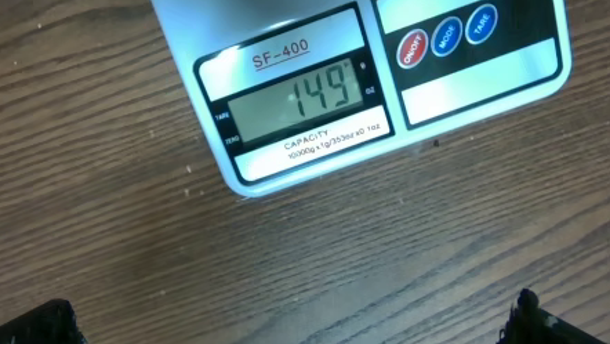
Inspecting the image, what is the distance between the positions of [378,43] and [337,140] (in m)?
0.042

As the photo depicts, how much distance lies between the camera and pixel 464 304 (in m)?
0.221

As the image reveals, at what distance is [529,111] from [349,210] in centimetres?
9.3

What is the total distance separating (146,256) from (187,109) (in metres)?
0.072

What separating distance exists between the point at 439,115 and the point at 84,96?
0.154 meters

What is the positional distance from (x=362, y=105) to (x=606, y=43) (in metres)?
0.116

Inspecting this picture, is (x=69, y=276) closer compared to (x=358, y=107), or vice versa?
(x=358, y=107)

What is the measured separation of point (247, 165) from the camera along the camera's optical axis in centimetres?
18.8

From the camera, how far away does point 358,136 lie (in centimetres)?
18.7

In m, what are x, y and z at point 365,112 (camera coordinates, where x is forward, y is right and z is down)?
(0.185, 0.025, -0.024)

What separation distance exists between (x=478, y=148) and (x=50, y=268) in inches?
8.20

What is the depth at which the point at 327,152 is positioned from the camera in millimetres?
189

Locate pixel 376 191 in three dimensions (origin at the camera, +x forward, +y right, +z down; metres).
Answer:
(0.208, 0.033, 0.009)

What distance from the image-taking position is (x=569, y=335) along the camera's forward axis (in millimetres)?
79

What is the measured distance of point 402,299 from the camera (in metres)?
0.219

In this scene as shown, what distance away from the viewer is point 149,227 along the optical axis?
20.8 cm

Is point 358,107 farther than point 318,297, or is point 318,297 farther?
point 318,297

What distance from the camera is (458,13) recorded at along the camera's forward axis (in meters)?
0.175

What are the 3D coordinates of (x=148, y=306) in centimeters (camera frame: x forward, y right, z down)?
(21.6, -7.6, 6.5)

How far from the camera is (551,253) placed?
0.217 meters

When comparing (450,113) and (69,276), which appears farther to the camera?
(69,276)
